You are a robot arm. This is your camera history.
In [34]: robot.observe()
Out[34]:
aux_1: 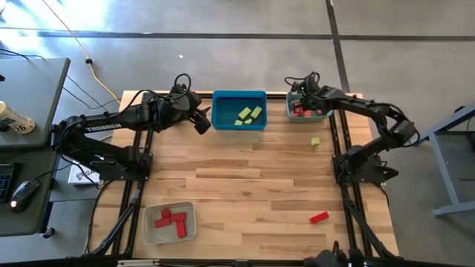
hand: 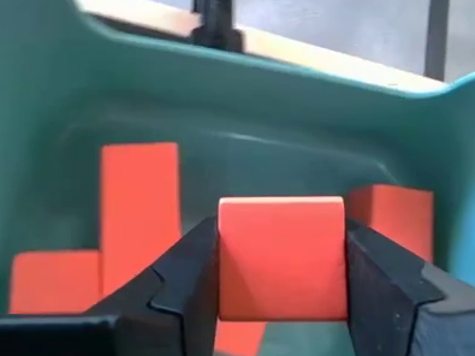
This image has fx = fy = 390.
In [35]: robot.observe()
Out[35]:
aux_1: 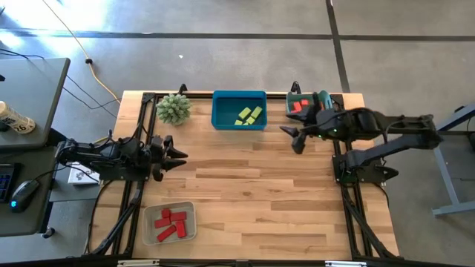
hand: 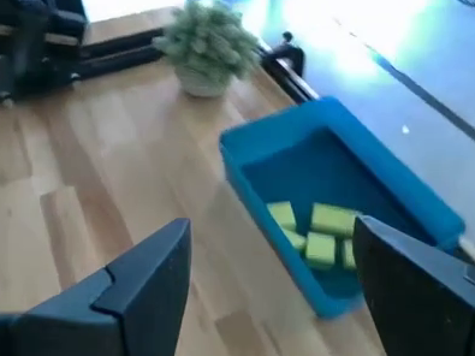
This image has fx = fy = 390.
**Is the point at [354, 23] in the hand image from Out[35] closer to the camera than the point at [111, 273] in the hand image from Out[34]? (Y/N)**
N.

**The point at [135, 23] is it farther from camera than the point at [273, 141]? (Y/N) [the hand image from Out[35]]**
Y.

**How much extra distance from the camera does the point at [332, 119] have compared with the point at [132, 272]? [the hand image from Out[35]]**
49.8 centimetres.

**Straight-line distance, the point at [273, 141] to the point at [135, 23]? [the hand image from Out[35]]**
42.1 centimetres.

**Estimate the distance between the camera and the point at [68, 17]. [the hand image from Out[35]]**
45.9 centimetres.

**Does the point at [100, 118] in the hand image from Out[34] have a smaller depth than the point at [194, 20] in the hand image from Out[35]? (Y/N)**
Y.

